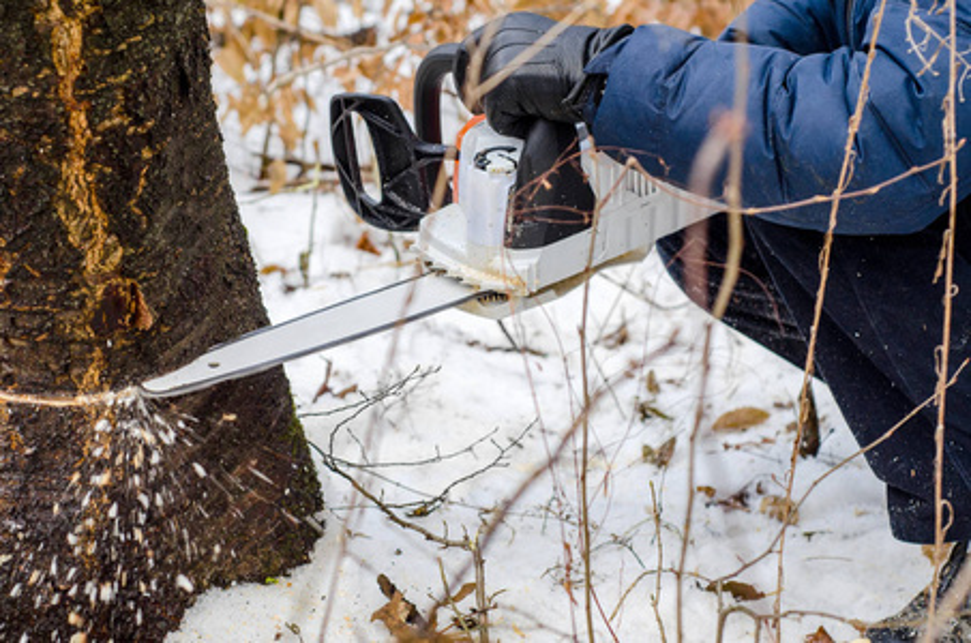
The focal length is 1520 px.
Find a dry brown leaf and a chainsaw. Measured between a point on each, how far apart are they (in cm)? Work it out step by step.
Dry brown leaf: at (740, 419), depth ≈ 212.6 cm
Chainsaw: at (464, 221), depth ≈ 167.7 cm
Difference in the image plane ≈ 45.4 cm
Depth difference = 212.6 - 167.7 = 44.9 cm
Total distance = √(difference in the image plane² + depth difference²) = √(45.4² + 44.9²) = 63.9 cm
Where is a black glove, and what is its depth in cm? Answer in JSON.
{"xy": [534, 76], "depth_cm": 157.0}
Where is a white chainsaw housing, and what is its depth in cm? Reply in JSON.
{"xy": [554, 262], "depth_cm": 163.8}
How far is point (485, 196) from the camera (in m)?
1.616
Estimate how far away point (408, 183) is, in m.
1.759
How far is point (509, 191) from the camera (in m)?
1.607
